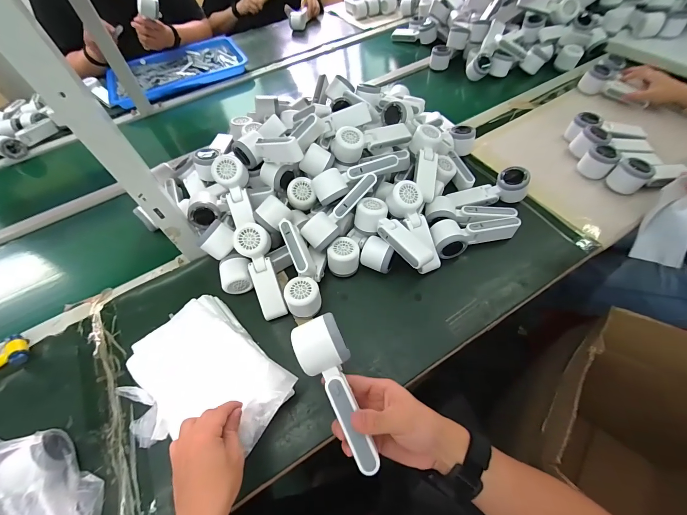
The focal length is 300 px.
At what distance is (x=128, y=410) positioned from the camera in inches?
18.21

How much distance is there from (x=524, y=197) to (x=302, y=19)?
1.187 m

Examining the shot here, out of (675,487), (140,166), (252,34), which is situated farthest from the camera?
(252,34)

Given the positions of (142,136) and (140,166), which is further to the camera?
(142,136)

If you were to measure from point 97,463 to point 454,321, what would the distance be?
57.1 cm

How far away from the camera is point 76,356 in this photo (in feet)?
1.725

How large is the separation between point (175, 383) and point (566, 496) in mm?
501

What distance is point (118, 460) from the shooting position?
427 mm

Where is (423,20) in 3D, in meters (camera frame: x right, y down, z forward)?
(0.288, -0.853, 1.092)

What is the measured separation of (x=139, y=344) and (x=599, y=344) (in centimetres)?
83.7

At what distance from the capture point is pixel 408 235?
53.2cm

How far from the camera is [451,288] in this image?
1.772ft

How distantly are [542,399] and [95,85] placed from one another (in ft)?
5.168

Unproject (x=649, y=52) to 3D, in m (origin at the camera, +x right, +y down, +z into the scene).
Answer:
(0.870, -0.582, 0.864)

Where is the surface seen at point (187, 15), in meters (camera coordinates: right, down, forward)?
(-0.635, -0.988, 1.241)

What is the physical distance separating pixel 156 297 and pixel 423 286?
0.492m

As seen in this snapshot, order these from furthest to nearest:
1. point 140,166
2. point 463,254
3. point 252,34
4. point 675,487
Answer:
point 252,34 → point 675,487 → point 463,254 → point 140,166

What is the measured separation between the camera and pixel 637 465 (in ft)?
3.109

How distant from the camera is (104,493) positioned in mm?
405

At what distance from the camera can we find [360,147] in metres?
0.590

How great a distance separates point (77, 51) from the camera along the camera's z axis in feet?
3.577

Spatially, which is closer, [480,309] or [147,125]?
[480,309]
